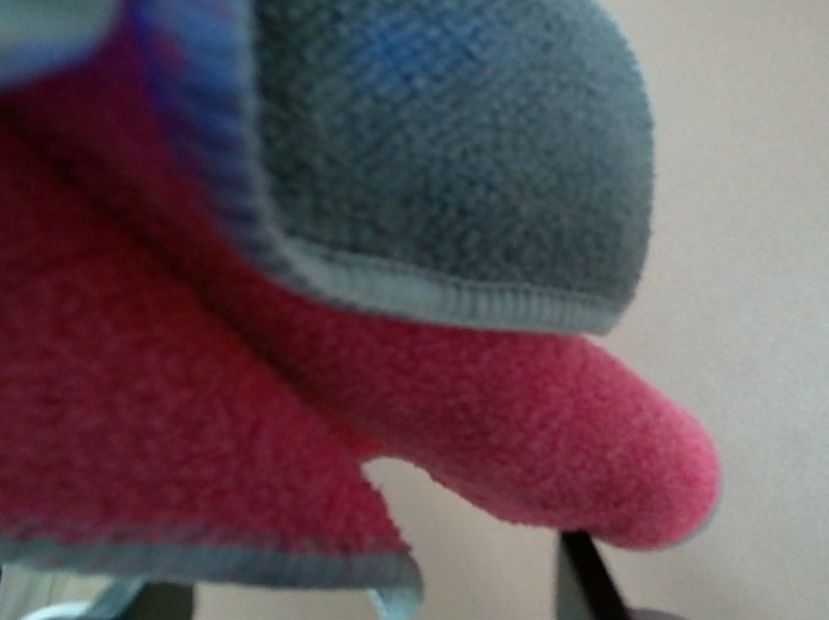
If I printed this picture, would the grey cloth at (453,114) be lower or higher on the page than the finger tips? The grey cloth at (453,114) is higher in the picture.
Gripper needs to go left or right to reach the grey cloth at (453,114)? Relative to the end effector, the grey cloth at (453,114) falls on the right.
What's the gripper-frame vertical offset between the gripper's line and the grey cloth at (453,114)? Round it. The TCP, moving up or down in the tool frame to center on the grey cloth at (453,114), needs to go 0.09 meters up.
